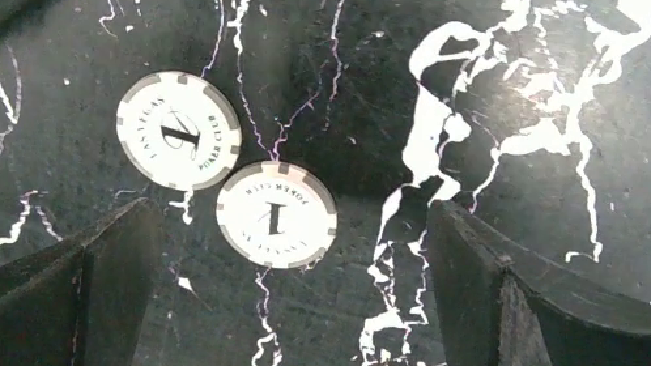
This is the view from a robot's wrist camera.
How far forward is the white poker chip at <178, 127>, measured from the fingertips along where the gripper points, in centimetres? The white poker chip at <178, 127> is 3.6 cm ahead.
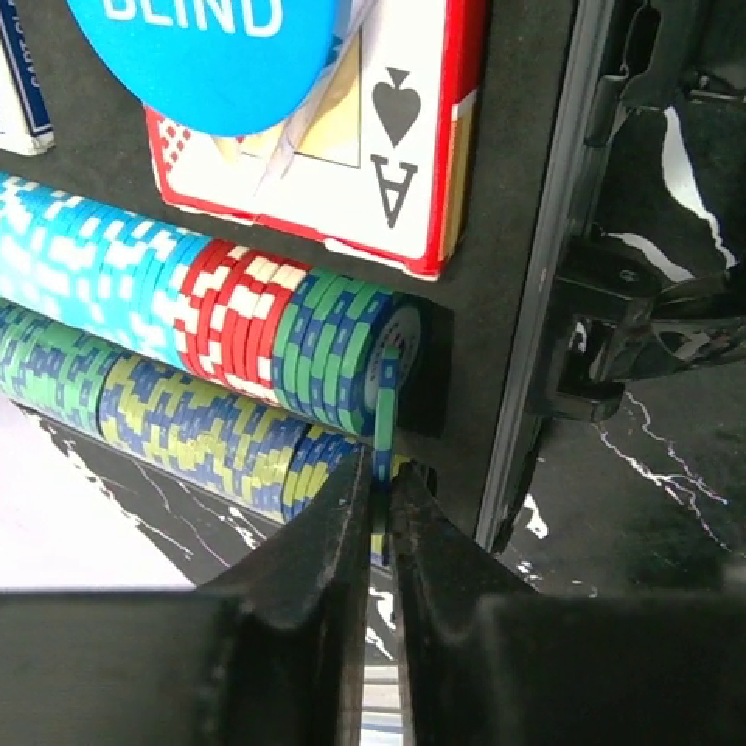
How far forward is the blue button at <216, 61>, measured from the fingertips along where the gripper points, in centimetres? The blue button at <216, 61> is 1.8 cm ahead.
